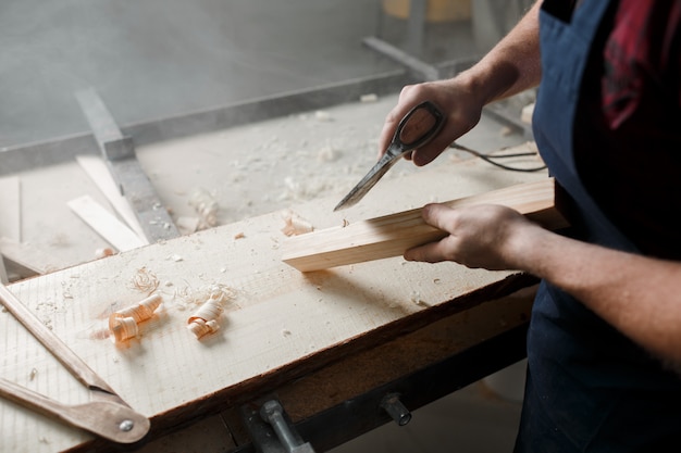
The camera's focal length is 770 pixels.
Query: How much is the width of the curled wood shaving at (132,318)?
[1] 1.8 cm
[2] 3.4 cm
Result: [2] 3.4 cm
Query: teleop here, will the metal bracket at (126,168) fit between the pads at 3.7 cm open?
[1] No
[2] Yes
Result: [1] No
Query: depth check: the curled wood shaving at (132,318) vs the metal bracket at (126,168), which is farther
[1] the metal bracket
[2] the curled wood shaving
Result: [1] the metal bracket
